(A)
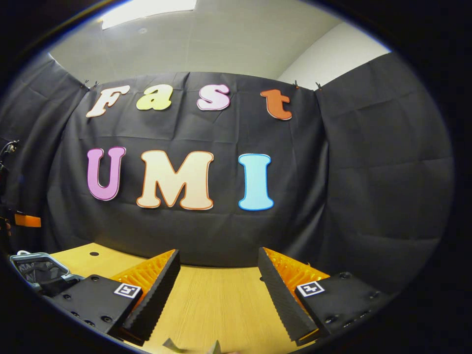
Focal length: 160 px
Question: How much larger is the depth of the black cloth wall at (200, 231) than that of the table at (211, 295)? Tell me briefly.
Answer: 23.4 centimetres more distance.

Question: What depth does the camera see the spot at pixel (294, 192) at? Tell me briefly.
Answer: Around 77.2 centimetres.

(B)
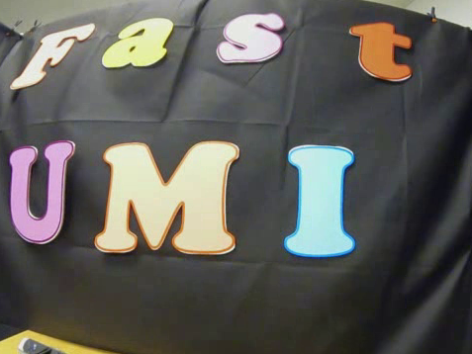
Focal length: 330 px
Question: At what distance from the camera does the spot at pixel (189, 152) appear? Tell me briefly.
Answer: Estimated at 78.8 centimetres.

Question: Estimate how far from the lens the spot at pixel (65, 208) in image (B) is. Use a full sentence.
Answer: The camera is 76.1 centimetres from the spot at pixel (65, 208) in image (B).

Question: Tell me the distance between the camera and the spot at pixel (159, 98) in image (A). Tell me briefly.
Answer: The depth is 72.2 centimetres.

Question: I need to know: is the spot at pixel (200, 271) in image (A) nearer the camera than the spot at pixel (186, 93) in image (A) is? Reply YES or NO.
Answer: YES

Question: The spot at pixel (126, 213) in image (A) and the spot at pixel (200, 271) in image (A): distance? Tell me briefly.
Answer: ~46.4 centimetres

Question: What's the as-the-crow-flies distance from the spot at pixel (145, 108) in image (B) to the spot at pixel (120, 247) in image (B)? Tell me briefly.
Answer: I get 40.1 centimetres.

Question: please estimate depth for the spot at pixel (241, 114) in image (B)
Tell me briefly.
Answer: About 81.1 centimetres.

